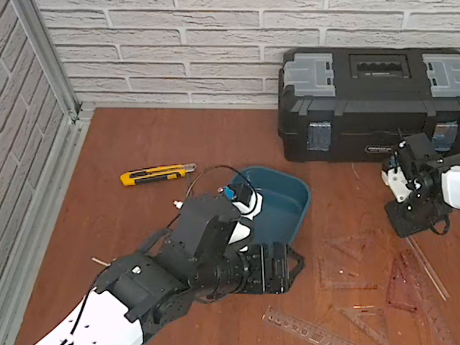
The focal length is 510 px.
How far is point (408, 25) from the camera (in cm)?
109.8
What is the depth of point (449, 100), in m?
1.008
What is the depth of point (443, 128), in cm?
102.1
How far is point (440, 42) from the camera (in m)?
1.125
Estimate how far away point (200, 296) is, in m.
0.612
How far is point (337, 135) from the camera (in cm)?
103.1
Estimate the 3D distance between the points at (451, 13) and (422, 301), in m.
0.589
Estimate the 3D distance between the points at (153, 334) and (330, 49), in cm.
75.5
